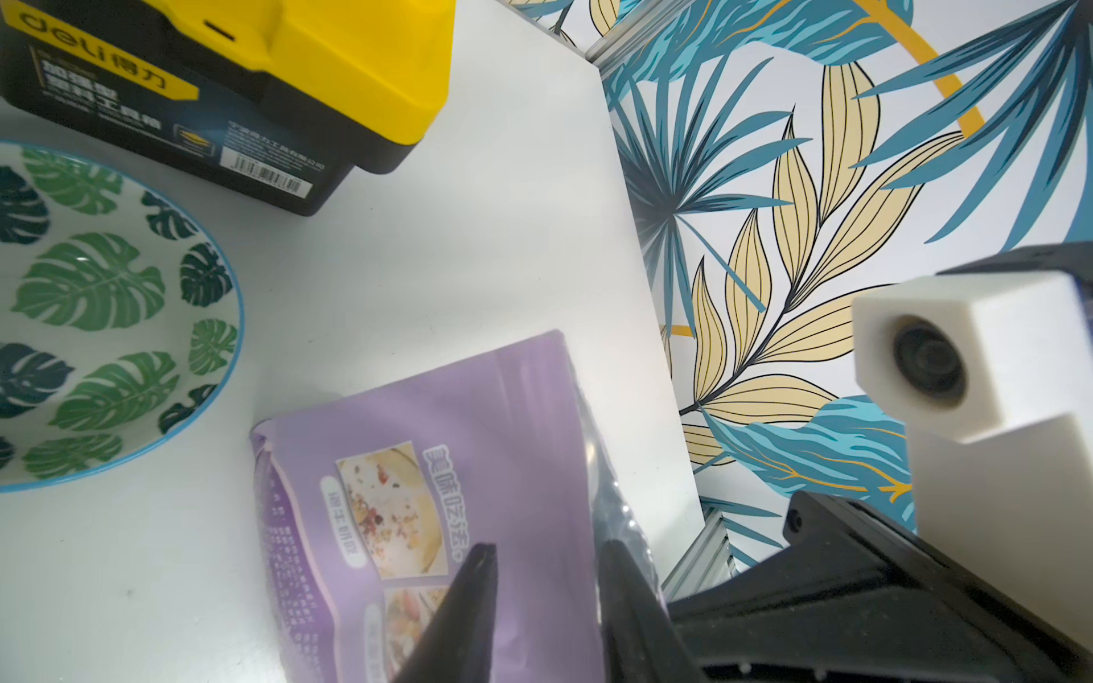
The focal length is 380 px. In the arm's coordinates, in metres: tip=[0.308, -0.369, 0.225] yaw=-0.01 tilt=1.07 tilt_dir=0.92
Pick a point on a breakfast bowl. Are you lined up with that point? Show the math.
Breakfast bowl: pixel (118, 296)
Going straight down, the gripper lands at: (442, 535)
Error right in the image ~ -0.095 m
Error up in the image ~ 0.096 m
Image right, in the arm's axes = (cos(yaw), sin(yaw)) = (cos(-0.01), sin(-0.01)) = (1.000, -0.010)
Image up, in the arm's axes = (-sin(yaw), cos(yaw)) = (0.010, 1.000)
Move = error right * image right + error up * image up = -0.095 * (1.000, -0.010) + 0.096 * (0.010, 1.000) = (-0.094, 0.097) m
New position = tip + move = (0.308, -0.369) + (-0.094, 0.097) = (0.214, -0.272) m
Length of the move = sqrt((-0.094)**2 + 0.097**2) = 0.135 m
Lined up (within 0.02 m)? 0.135 >= 0.02, so no
